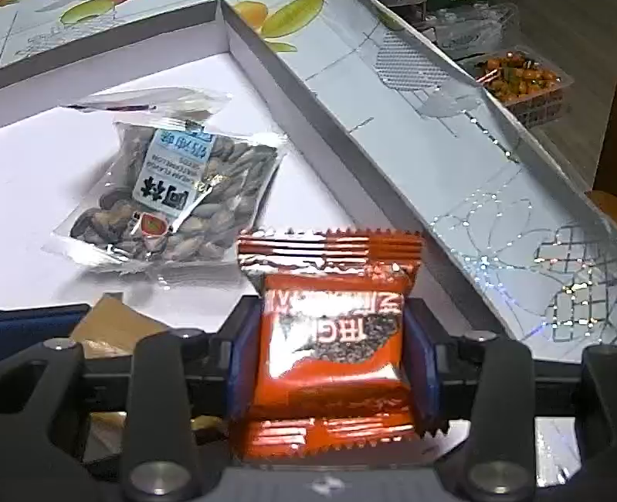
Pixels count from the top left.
Less than 40 centimeters between the lens and the spot at (394, 196)? True or false?
True

Looking at this photo, would you say the spot at (464, 228) is nearer to the camera than the spot at (197, 106)? True or false?
True

depth of the spot at (38, 418)
Round it.
It's about 7 centimeters away.

Judge whether the spot at (216, 282) lies more than 10 centimeters away from the camera. True or false?
True

Next: the spot at (75, 82) or the spot at (474, 289), which is closer to the camera?
Looks like the spot at (474, 289).

